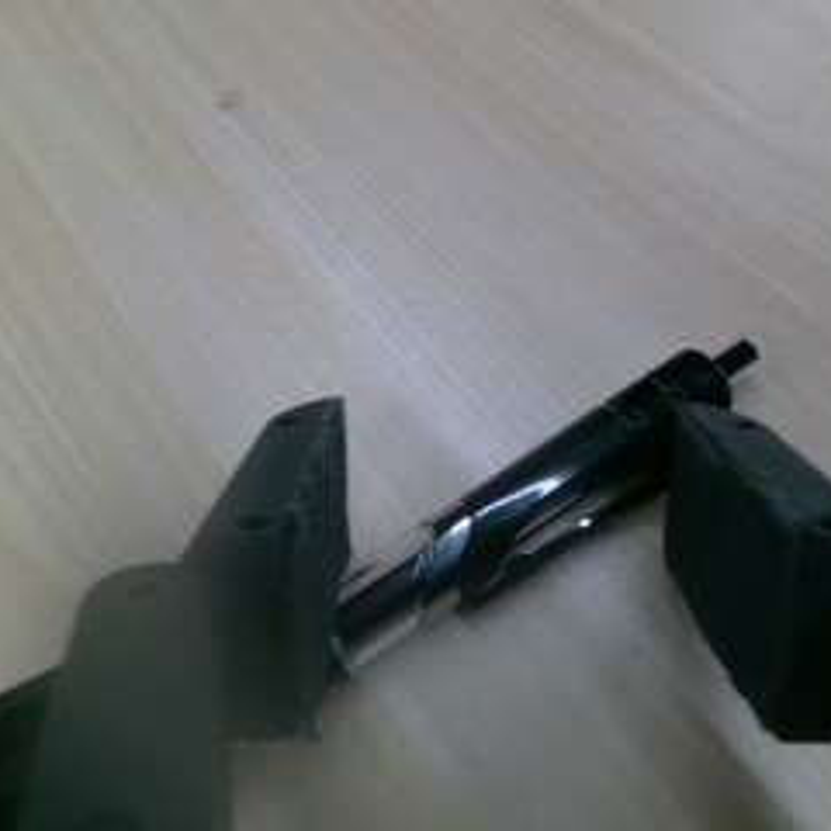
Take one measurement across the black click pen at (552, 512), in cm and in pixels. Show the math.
Actual size: about 1.4 cm
Opposite edges: (519, 462), (572, 543)
Size in pixels = sqrt((572 - 519)^2 + (543 - 462)^2) = 97 px
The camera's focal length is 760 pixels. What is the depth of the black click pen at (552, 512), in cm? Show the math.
Distance = focal length * actual size / size in pixels = 760 * 1.4 / 97 = 11.0 cm
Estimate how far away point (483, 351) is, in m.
0.127
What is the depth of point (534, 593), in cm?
10.8
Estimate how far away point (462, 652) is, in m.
0.105
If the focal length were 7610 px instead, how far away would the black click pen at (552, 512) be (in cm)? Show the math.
Distance = focal length * actual size / size in pixels = 7610 * 1.4 / 97 = 109.8 cm
